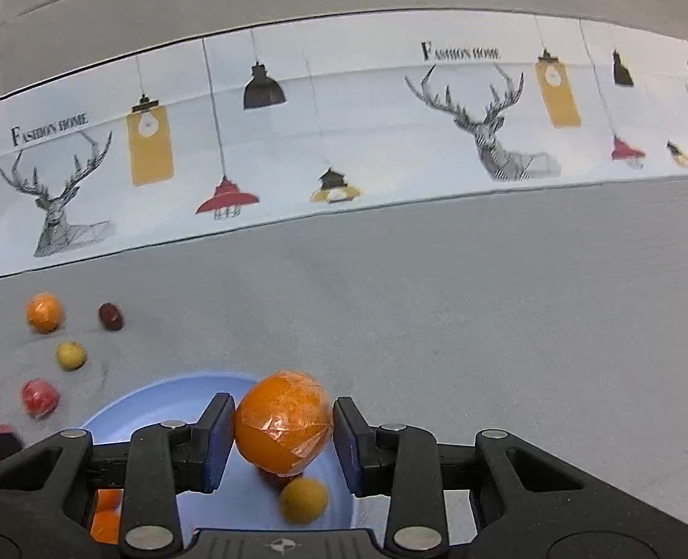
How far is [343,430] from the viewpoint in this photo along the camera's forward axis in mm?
117

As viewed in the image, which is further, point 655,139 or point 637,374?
point 655,139

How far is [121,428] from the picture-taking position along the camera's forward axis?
0.279m

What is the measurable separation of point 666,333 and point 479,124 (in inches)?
15.68

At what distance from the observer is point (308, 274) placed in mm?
435

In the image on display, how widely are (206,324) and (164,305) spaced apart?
0.061 metres

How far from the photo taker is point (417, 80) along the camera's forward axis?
23.61 inches

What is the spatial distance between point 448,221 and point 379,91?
0.747 feet

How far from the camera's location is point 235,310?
401mm

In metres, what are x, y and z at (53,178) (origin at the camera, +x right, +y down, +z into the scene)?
(-0.423, -0.156, 0.562)

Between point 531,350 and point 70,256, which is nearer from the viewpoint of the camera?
point 531,350

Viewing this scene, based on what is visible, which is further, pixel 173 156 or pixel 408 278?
pixel 173 156

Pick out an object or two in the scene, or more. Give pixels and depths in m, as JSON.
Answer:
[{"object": "blue plate", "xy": [161, 399], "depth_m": 0.294}, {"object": "wrapped orange", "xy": [284, 420], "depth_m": 0.132}]

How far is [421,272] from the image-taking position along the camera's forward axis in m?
0.426

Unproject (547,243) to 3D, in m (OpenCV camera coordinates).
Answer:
(0.218, -0.039, 0.450)

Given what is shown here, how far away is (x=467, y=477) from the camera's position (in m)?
0.092

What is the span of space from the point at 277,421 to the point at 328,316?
25.4 cm

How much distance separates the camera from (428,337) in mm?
355
